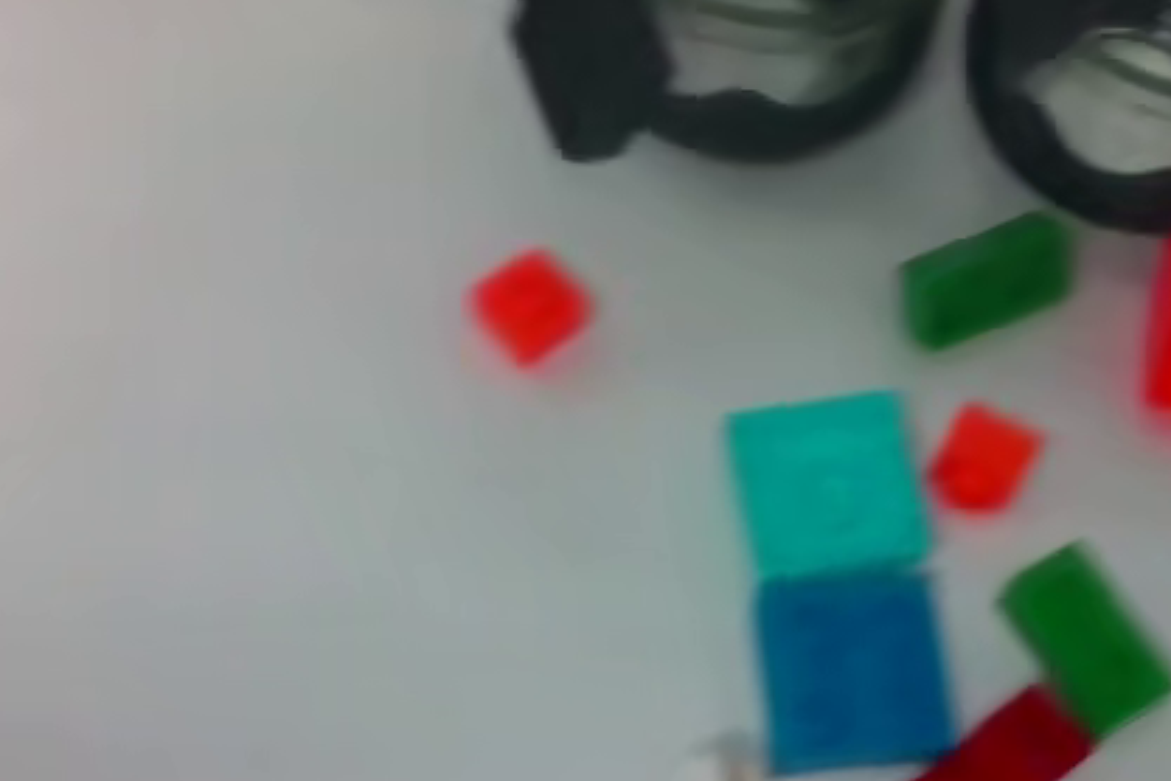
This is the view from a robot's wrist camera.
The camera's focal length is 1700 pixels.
Could you tell me the width of the small green block at (981, 285)? Use a full sentence. -> Measured across, the small green block at (981, 285) comes to 18 millimetres.
Could a parallel gripper set to 50 millimetres close around the teal block at (824, 476)? -> Yep.
How far do you reckon the small green block at (981, 285) is from the teal block at (824, 476)? Use a full sentence. -> Between the small green block at (981, 285) and the teal block at (824, 476), the distance is 56 millimetres.
